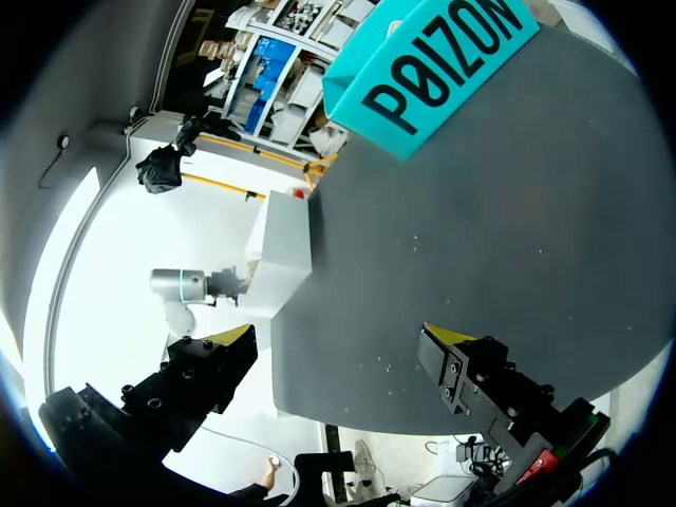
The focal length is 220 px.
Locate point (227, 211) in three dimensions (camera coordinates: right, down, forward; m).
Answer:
(-0.991, -0.344, 1.815)

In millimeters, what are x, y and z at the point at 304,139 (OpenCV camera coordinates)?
(-407, -1356, 2494)

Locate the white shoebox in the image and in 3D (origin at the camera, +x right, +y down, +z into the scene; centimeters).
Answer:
(285, 255), at (-13.8, 1.3, 57.9)

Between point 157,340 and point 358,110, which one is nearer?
point 358,110

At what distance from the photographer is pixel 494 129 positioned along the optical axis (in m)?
0.204

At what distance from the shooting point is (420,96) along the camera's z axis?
0.250 metres

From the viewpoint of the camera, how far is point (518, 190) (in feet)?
0.579

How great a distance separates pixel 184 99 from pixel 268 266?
140.84 inches

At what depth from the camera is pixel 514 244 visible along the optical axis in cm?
17.5

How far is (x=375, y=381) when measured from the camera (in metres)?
0.298

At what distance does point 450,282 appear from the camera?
239mm

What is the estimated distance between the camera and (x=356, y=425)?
0.298 metres

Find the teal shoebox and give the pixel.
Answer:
(433, 54)

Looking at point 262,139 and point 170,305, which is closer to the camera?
point 170,305

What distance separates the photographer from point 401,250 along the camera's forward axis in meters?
0.324

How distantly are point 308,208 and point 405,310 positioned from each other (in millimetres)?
529

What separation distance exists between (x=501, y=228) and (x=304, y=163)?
8.053ft

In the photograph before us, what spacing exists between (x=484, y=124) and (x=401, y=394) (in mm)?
385

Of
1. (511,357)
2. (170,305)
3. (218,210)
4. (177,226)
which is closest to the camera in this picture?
(511,357)
